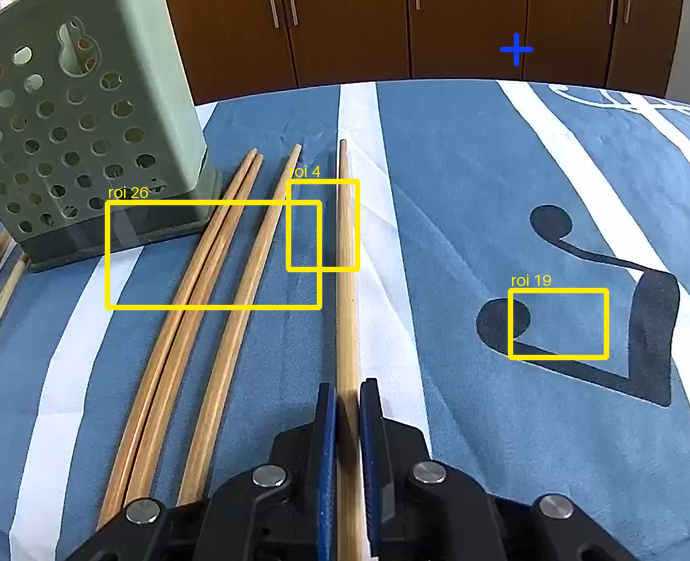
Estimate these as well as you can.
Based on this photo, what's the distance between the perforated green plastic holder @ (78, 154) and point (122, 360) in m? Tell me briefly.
~0.098 metres
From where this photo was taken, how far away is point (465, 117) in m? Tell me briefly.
The camera is 0.254 metres from point (465, 117).
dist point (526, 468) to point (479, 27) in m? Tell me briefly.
~1.388 metres
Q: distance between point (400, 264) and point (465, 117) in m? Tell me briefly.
~0.147 metres
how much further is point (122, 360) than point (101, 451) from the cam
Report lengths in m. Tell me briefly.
Point (122, 360) is farther by 0.027 metres.
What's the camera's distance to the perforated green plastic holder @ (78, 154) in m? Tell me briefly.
Somewhere near 0.155 metres.
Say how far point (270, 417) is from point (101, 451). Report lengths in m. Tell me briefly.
My estimate is 0.068 metres.
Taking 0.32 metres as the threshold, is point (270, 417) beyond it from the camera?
No
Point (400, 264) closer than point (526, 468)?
No
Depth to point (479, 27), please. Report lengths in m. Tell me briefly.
Looks like 1.104 metres.
